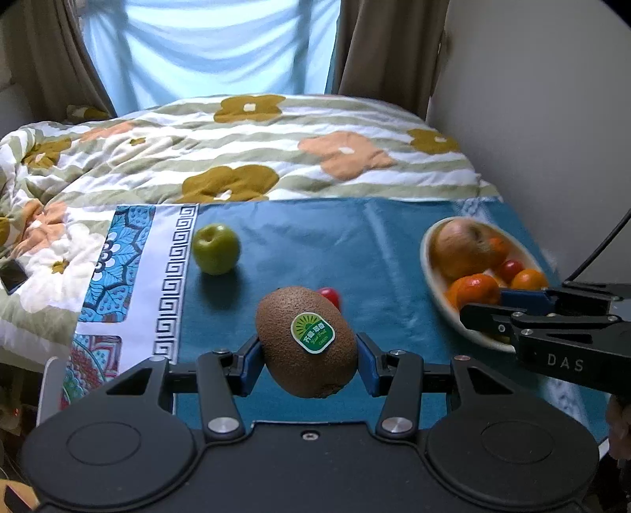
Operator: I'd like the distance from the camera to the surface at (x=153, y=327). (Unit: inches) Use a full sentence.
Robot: The surface at (x=153, y=327) sits 10.5 in from the camera.
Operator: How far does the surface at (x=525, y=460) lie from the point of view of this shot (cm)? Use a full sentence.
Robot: In camera coordinates, the surface at (x=525, y=460) has a depth of 3.9 cm.
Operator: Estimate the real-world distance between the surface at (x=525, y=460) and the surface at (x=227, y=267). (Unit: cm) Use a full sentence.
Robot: Taking depth into account, the surface at (x=525, y=460) and the surface at (x=227, y=267) are 29.5 cm apart.
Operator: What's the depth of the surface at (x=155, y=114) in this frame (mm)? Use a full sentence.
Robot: The surface at (x=155, y=114) is at a depth of 959 mm.
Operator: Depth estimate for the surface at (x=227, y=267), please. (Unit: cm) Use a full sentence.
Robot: From the lens, the surface at (x=227, y=267) is about 30.0 cm away.
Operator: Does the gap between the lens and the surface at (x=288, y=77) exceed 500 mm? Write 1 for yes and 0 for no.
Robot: 1
